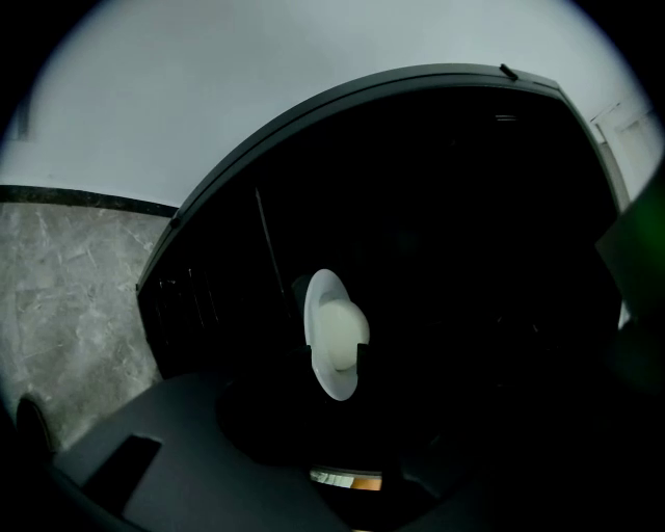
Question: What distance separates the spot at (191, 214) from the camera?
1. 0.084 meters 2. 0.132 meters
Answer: 2.

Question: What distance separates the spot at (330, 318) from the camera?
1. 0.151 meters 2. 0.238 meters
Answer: 1.

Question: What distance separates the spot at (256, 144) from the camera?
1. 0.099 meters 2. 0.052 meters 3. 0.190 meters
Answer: 1.

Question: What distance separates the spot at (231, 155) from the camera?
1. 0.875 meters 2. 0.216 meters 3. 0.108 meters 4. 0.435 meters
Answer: 3.

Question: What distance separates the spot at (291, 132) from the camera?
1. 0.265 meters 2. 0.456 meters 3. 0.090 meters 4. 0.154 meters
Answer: 3.

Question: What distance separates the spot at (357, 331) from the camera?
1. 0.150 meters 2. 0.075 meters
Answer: 1.

